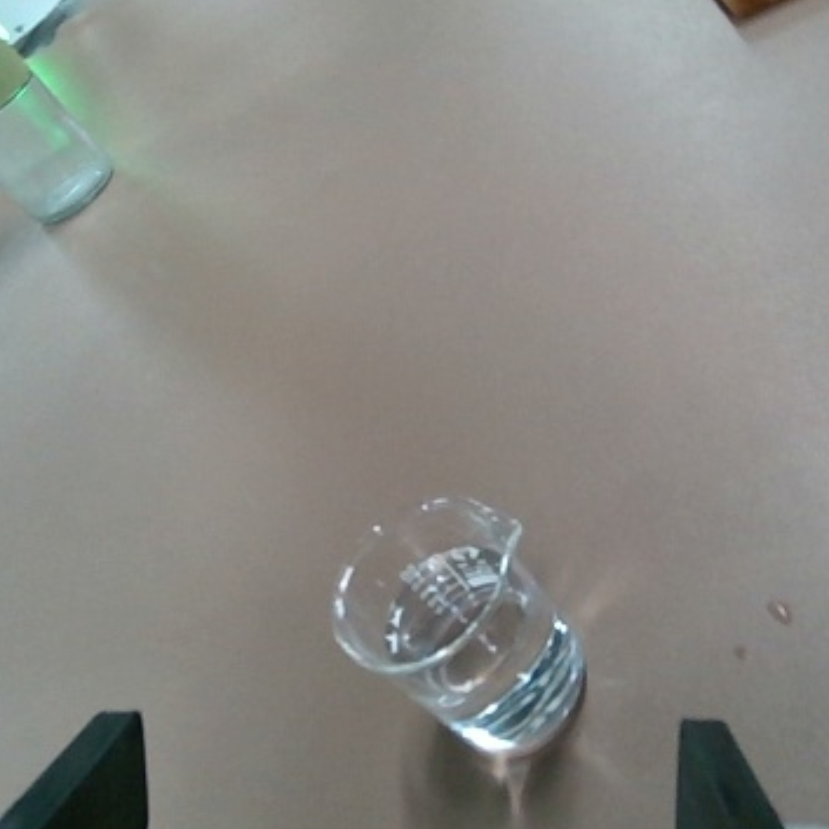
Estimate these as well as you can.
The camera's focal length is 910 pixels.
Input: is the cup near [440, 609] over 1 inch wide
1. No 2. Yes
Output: 2
